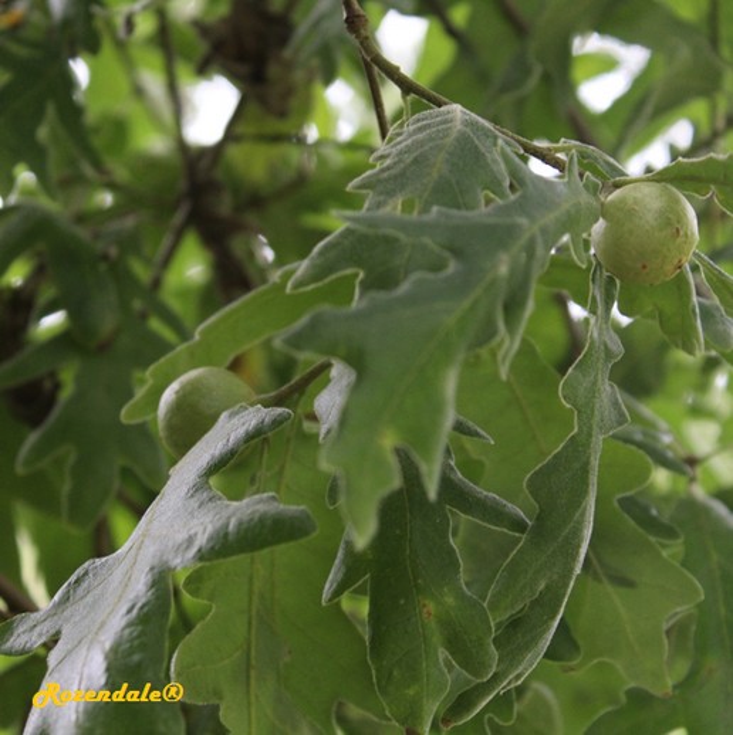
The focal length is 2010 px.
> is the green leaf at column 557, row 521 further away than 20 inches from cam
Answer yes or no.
no
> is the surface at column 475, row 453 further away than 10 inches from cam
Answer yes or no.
yes
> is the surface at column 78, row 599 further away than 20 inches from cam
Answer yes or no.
no
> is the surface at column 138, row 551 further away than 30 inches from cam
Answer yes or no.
no
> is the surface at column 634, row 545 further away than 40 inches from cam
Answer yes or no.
no
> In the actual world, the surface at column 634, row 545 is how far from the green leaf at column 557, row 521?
about 3.3 inches
